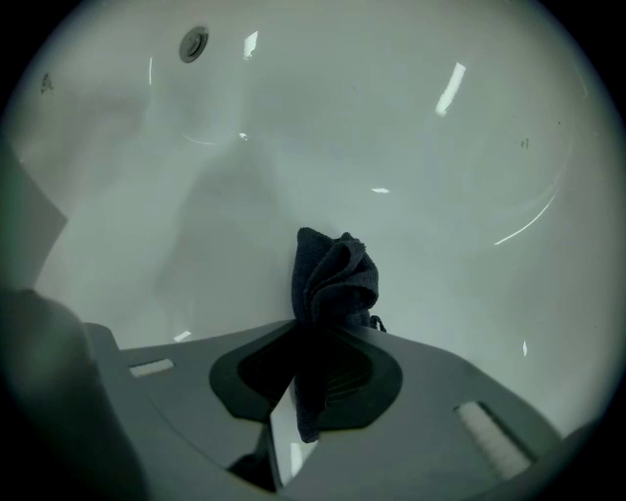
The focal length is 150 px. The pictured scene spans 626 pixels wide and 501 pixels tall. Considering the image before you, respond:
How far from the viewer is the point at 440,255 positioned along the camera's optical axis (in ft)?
0.535

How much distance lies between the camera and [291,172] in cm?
16.3

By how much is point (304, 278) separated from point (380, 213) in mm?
119

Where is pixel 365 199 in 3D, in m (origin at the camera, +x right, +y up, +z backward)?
(0.062, 0.057, -0.163)

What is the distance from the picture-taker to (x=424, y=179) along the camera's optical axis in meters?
0.154

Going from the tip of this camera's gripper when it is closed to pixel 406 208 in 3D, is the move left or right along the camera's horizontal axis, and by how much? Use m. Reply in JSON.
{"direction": "right", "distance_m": 0.126}

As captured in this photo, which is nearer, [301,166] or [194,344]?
[194,344]

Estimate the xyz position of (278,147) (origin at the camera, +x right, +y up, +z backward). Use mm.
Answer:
(-44, 129, -167)

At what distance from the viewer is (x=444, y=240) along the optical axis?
167mm

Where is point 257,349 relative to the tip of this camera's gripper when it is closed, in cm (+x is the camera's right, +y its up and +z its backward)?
(-2.0, 0.3, 4.5)

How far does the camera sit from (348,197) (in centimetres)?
16.1

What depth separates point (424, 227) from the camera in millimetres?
166

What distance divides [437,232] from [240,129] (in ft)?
1.030

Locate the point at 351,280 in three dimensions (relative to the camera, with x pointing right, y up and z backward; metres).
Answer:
(0.027, -0.023, -0.100)

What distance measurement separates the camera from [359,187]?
164 millimetres

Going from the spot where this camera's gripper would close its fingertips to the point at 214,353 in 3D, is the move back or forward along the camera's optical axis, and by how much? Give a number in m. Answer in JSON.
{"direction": "back", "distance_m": 0.056}

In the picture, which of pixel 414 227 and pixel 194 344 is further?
pixel 414 227

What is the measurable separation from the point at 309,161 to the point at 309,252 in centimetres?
12.1

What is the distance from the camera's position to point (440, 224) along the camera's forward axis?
0.165m

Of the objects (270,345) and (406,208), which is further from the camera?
(406,208)

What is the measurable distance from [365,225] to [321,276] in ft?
0.287

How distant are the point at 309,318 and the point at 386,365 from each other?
0.061 meters

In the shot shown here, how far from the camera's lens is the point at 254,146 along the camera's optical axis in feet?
0.542

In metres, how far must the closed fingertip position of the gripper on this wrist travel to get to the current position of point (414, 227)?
0.166
